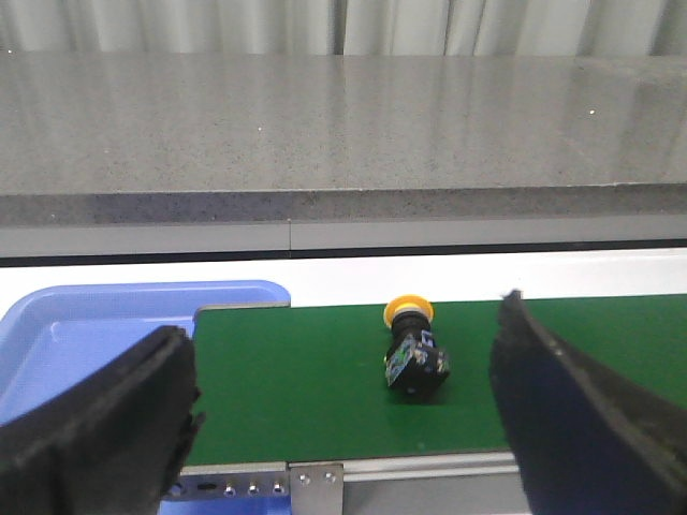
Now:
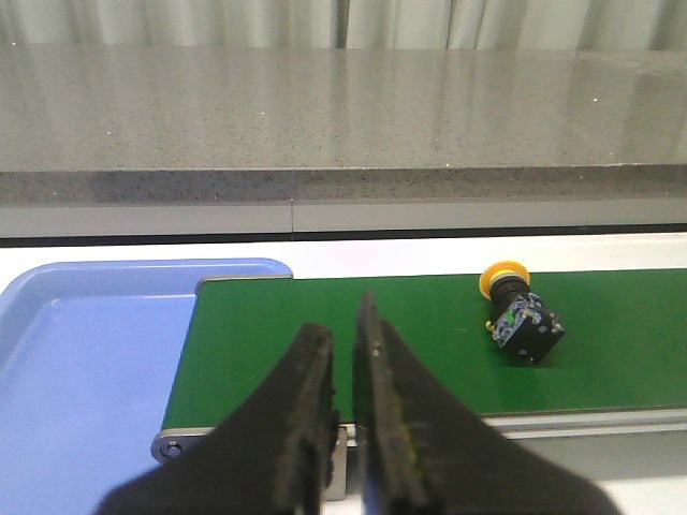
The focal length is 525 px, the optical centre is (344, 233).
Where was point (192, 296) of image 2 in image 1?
[191, 323]
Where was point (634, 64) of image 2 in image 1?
[632, 72]
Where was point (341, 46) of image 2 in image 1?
[339, 52]
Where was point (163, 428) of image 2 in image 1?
hidden
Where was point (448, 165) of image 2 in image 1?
[444, 186]
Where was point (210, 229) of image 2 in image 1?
[209, 248]
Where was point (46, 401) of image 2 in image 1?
hidden
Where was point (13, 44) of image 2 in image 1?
[9, 52]
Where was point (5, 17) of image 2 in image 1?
[2, 25]
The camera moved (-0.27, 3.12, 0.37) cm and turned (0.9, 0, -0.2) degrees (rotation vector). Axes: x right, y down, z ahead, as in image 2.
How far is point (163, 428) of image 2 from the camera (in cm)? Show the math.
Match in image 1: hidden, so can't triangulate
Depth by eye ≈ 31.1 cm
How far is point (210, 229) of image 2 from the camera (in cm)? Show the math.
Match in image 1: (209, 248)
Lens distortion: small
Without the rotation = (209, 248) rotated by (-0.9, 0, 0.2) degrees = (209, 256)
Shift in y = 256 - 229 = 27 px
Pixels from centre = 256 - 233 = 23 px
Depth = (focal length × move down - pixels from centre × move ahead) / shift = (525 × 3.12 - 23 × 0.37) / 27 = (1638 - 8.51) / 27 = 1629.49 / 27 = 60.4 cm
